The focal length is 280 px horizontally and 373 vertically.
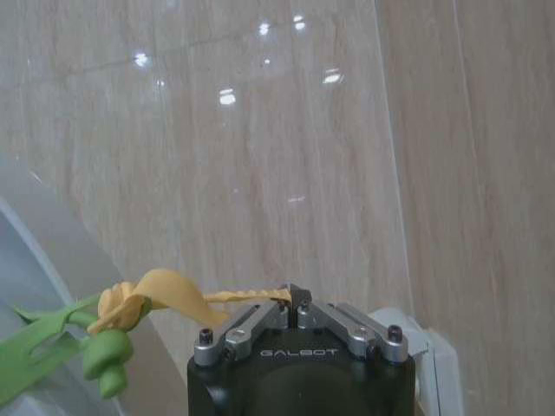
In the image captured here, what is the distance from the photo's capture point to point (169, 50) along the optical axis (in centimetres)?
61.7

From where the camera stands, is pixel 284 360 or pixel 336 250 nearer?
pixel 284 360

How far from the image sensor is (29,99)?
631 millimetres

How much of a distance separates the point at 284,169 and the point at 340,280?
0.218m

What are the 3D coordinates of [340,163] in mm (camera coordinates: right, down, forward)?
(131, -78, 609)

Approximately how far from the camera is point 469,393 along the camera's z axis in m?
0.419

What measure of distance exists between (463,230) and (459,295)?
0.081 metres

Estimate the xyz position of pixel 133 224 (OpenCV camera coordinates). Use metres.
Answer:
(-0.325, 0.022, 0.621)

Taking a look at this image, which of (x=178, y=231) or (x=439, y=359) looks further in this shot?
(x=178, y=231)

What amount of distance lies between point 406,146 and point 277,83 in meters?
0.284

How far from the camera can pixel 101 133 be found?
0.624 m

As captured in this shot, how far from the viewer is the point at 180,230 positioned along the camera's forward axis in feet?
2.027

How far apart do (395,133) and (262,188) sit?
29.3 centimetres

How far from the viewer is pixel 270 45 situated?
0.610m

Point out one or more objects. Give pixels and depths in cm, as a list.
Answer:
- yellow strap (166, 294): 14.6 cm

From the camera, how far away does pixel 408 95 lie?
1.664 feet

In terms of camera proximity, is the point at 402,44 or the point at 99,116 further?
the point at 99,116

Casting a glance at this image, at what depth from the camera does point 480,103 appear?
327 mm
